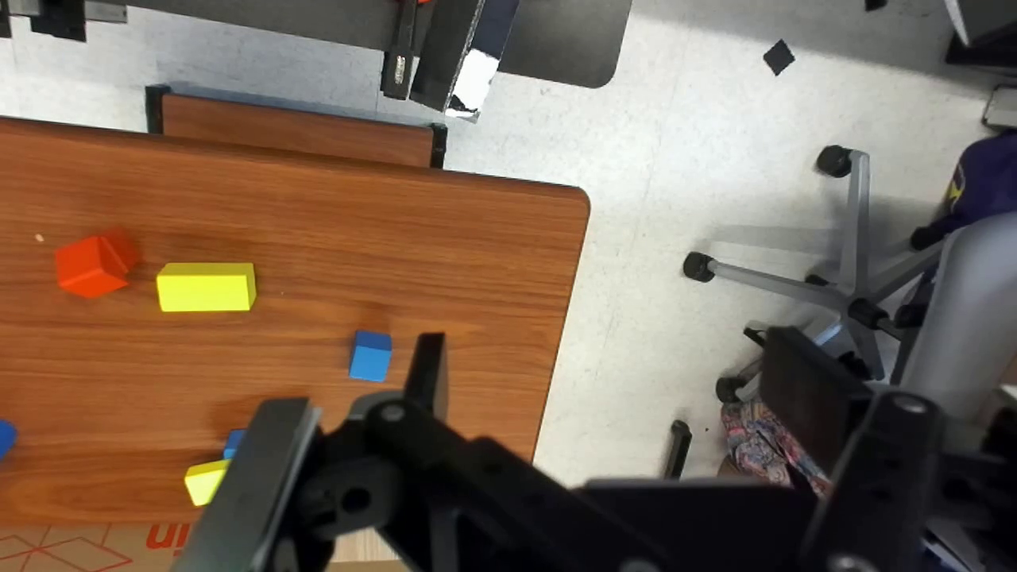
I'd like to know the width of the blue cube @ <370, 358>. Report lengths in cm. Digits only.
3
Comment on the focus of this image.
The tabletop and blocks are reasonably clear, while the dark gripper in the foreground is blurry.
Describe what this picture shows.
Seen from above, a wood-grained table holds red, yellow and blue blocks, with a black gripper in the foreground and a wheeled chair base on the pale floor to the right.
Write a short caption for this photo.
Colorful blocks lie scattered on a wooden table beneath a robotic gripper.
